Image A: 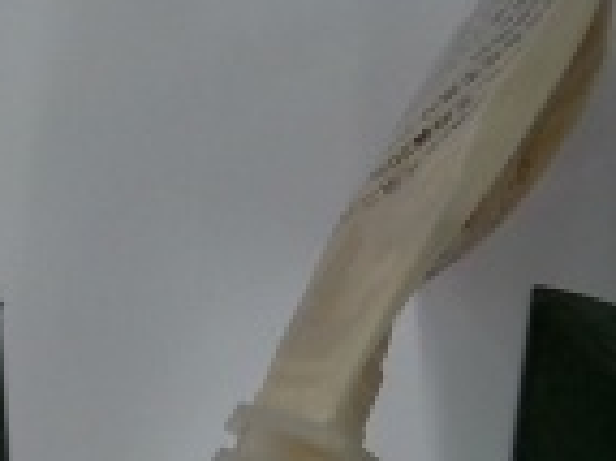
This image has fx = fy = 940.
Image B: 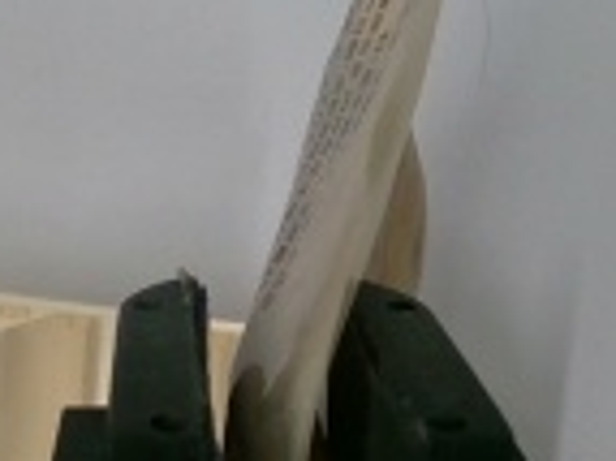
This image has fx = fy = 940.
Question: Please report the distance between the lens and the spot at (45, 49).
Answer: 33.9 cm or so.

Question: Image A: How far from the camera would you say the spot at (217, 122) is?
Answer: 26.3 cm, roughly.

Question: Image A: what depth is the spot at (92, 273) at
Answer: It's about 26.3 cm away.

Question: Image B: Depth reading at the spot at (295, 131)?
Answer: Somewhere near 32.5 cm.

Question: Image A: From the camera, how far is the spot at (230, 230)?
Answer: It's 25.6 cm away.

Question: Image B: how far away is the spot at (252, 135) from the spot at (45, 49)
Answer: That's roughly 8.5 cm.

